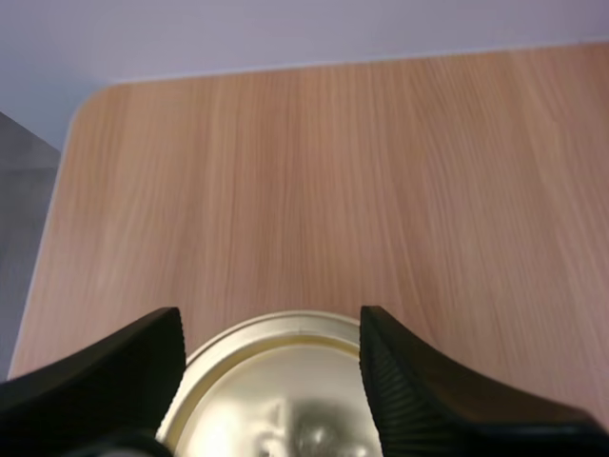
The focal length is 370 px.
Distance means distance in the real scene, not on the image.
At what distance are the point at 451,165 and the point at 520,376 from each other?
163 mm

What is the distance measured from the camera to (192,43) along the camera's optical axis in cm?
32.3

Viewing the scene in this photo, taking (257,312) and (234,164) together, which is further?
(234,164)

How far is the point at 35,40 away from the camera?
316mm

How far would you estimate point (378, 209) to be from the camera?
29.6cm

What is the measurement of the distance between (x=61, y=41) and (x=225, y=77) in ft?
0.462

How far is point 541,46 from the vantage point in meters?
0.332

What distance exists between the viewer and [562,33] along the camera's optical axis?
31.9 cm

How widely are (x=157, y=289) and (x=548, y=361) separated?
28.9 cm

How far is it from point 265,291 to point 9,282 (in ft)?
4.374

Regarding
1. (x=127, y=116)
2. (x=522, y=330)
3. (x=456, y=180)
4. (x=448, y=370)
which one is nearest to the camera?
(x=448, y=370)

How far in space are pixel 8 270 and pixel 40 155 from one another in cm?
44.6

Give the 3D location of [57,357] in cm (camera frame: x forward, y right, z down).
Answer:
(28.5, -19.8, 10.1)

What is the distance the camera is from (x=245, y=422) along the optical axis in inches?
7.96

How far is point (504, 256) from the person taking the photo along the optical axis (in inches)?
10.76

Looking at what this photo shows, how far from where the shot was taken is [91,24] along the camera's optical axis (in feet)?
0.987

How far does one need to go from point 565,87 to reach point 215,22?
303 mm

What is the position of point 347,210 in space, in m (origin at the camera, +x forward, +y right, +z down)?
(0.299, 0.029, -0.014)

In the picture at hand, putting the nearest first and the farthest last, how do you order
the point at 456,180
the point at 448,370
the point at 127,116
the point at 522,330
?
1. the point at 448,370
2. the point at 522,330
3. the point at 456,180
4. the point at 127,116

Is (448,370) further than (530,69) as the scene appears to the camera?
No

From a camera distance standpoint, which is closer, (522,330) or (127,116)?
(522,330)

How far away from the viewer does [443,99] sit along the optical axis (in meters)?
0.325

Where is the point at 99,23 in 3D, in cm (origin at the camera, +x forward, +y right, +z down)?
(30.0, -17.3, -16.8)
